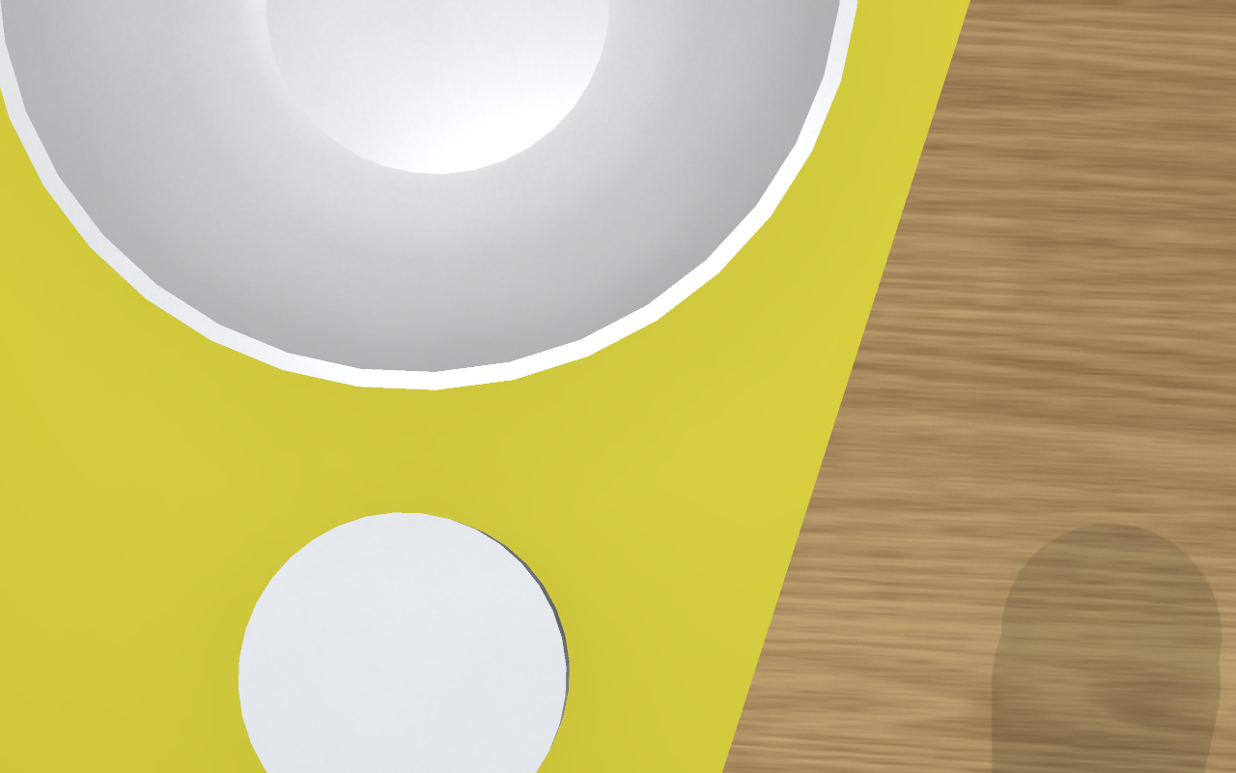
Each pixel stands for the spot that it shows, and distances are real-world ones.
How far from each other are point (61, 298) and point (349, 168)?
0.193 feet

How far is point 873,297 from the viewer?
0.443 m

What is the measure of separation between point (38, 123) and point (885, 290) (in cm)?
58.0

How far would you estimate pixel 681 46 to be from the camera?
43.8 centimetres

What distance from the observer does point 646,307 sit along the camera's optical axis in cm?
40.1

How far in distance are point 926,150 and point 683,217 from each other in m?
0.550

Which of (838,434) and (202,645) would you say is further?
(838,434)

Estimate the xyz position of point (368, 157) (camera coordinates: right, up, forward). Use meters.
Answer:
(-0.046, 0.042, 0.442)

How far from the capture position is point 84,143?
41.4 cm

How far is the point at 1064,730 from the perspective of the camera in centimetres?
93.4

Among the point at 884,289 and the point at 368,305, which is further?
the point at 884,289

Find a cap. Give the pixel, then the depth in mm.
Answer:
(404,654), 418 mm

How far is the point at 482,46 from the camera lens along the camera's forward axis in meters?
0.443

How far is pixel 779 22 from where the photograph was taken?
0.421 meters

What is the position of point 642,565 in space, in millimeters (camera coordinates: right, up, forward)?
(5, -33, 439)

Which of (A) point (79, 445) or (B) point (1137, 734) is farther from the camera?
(B) point (1137, 734)

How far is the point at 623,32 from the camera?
44.3cm

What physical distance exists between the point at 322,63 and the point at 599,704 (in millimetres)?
129
